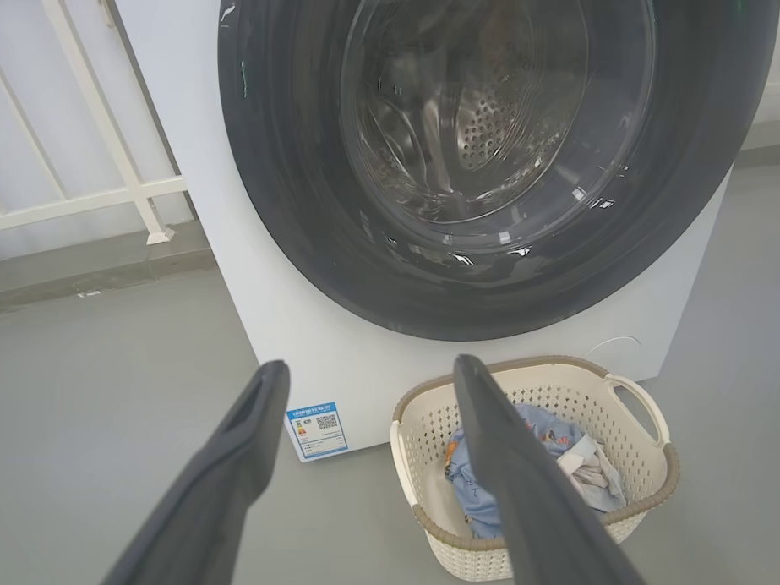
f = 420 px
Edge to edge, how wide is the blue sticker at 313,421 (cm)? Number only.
6.1
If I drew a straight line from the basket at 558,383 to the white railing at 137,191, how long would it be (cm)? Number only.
104.0
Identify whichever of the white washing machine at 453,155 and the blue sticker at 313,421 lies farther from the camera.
blue sticker
